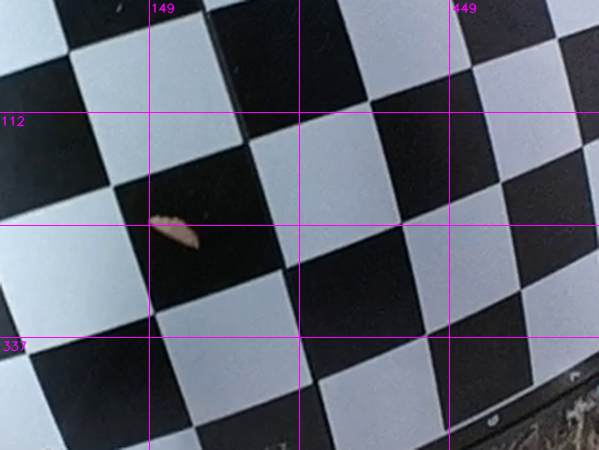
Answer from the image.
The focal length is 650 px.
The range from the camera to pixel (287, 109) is 15.1 cm.
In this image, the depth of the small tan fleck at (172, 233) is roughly 14.7 cm.
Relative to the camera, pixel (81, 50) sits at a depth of 13.5 cm.
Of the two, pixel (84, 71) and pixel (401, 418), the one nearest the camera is pixel (84, 71).
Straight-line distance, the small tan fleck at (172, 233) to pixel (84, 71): 4.2 cm.
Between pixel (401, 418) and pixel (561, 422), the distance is 7.9 cm.
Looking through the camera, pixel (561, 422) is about 21.5 cm away.
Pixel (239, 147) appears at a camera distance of 14.9 cm.
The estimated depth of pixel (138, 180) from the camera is 14.3 cm.
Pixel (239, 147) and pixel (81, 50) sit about 4.2 cm from each other.
